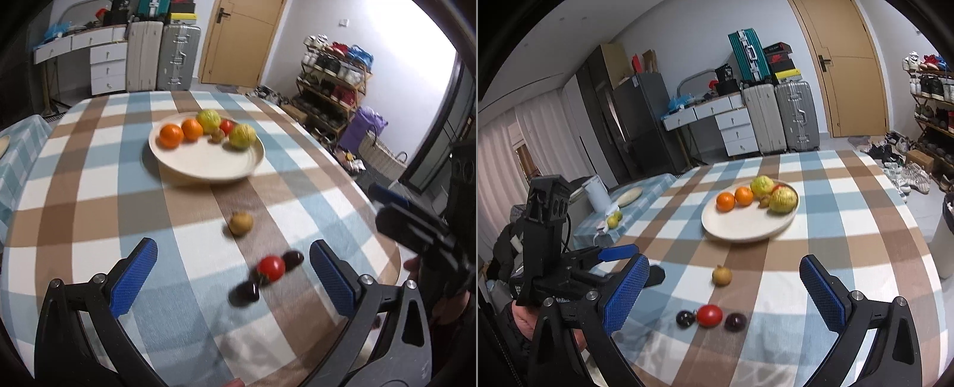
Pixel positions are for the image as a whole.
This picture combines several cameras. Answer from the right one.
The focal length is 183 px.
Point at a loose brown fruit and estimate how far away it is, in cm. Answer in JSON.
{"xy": [722, 276], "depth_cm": 24.3}
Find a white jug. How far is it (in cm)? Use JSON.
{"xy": [595, 194], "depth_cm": 98.3}
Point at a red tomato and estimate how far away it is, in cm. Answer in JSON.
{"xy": [709, 316], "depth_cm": 18.9}
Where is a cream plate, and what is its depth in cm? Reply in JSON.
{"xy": [739, 227], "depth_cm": 34.7}
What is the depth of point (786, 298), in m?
0.203
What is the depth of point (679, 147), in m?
2.330
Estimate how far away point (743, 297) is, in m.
0.226
